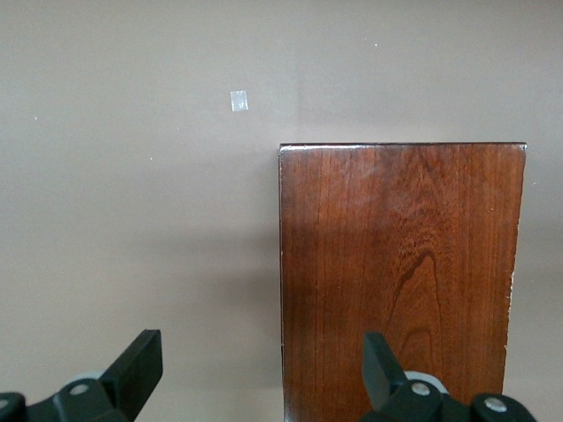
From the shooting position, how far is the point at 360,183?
0.35m

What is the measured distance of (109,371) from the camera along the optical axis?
11.8 cm

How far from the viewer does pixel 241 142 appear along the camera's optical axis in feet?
1.80

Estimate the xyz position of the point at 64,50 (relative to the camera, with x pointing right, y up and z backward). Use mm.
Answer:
(-328, 243, -519)

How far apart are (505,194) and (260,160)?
1.112 feet

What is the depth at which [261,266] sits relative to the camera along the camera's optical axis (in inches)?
22.72

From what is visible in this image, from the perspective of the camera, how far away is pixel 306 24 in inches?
20.65

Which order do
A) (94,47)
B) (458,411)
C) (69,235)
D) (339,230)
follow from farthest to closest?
(69,235) → (94,47) → (339,230) → (458,411)

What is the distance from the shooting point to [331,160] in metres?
0.35

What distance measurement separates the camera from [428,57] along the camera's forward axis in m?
0.54

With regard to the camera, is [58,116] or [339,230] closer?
[339,230]

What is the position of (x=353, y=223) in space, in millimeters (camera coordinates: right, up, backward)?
(75, -14, -359)

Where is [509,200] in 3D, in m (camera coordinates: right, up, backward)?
(0.242, 0.011, -0.361)

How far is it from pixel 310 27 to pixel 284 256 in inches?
14.53

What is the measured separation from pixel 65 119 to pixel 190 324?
1.270ft

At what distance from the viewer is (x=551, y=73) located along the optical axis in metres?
0.55

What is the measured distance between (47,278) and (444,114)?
0.71m

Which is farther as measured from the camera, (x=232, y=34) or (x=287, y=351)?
(x=232, y=34)

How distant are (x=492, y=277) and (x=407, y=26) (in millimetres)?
393

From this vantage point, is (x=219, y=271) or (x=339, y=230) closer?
(x=339, y=230)

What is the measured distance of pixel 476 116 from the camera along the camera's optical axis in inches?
21.78

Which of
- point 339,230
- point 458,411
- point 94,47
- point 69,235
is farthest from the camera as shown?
point 69,235

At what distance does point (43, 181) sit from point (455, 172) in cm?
59.2
